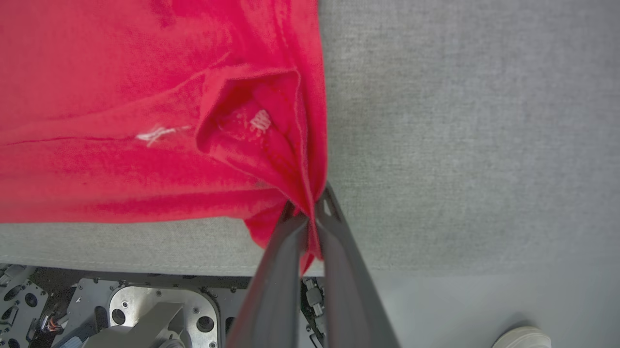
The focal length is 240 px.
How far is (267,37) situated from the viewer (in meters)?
0.10

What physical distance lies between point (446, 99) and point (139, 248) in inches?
7.58

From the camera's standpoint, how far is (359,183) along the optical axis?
12.4cm

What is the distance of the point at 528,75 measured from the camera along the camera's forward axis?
11.2cm

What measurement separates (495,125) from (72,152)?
221 mm

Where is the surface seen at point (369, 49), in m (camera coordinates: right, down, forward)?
(0.029, -0.057, 0.110)

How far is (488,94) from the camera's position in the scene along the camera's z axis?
0.11 m

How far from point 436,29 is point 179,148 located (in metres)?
0.14

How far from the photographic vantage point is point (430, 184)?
0.408ft

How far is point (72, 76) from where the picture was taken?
4.48 inches

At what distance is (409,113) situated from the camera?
0.12 meters

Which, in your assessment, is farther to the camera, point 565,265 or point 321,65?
point 565,265

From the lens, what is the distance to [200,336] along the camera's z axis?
1.161 feet

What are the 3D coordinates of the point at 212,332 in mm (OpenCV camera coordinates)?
(-146, 248, 354)

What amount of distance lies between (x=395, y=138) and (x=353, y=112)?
0.03 metres

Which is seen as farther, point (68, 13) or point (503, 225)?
point (503, 225)

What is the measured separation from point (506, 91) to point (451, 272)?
106 millimetres

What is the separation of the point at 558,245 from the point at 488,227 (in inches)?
2.05

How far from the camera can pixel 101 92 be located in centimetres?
11.6

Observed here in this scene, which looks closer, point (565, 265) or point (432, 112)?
point (432, 112)

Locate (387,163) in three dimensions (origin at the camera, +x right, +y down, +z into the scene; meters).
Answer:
(0.041, -0.004, 0.121)
